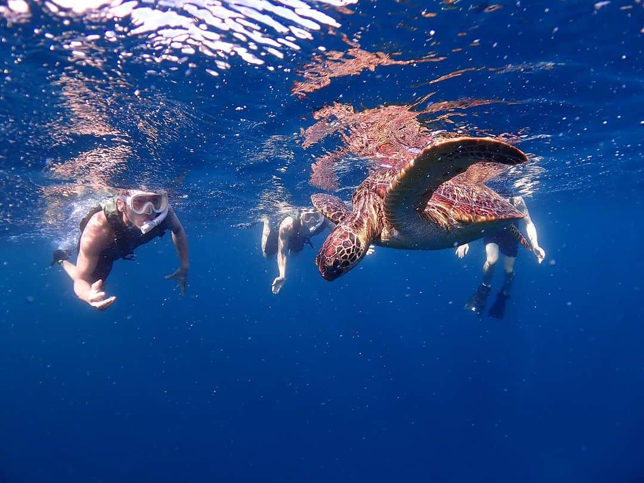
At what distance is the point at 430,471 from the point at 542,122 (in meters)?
19.6

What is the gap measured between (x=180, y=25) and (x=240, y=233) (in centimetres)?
3025

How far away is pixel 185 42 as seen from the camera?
4977mm

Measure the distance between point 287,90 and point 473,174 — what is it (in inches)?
308

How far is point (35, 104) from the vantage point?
6.50 meters

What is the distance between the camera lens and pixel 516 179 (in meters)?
15.2

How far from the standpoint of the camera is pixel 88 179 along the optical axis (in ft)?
37.7

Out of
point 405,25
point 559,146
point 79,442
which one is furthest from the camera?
point 79,442

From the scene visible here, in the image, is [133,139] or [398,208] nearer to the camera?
[398,208]

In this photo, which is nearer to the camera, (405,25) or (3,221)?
(405,25)

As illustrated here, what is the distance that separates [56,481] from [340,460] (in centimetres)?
1899

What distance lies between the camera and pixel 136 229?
19.8ft

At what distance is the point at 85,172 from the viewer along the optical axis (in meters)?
10.7

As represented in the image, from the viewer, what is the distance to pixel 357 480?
65.5 ft

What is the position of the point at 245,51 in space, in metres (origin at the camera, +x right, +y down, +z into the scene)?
(-1.13, -2.82, 5.28)

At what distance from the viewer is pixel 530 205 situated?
24.9 meters

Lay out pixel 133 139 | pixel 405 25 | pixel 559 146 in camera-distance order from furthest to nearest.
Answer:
pixel 559 146, pixel 133 139, pixel 405 25

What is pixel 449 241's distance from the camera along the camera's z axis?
5949 mm

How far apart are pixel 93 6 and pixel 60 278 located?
90.1 metres

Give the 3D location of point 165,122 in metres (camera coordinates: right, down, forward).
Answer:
(-3.39, -2.58, 7.71)

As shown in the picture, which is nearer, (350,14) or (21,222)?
(350,14)

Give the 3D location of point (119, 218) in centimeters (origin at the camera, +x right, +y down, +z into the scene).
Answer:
(-326, -37, 572)

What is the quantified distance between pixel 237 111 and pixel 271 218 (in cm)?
1577
